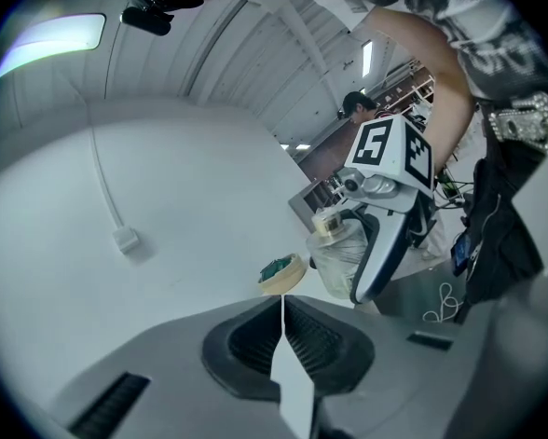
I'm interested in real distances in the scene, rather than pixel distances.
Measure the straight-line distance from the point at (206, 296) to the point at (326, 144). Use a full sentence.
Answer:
Taking depth into account, the point at (206, 296) and the point at (326, 144) are 6.94 meters apart.
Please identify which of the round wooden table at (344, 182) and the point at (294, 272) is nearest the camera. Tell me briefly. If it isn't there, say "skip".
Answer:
skip
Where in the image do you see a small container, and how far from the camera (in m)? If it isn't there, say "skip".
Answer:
(339, 251), 0.14 meters
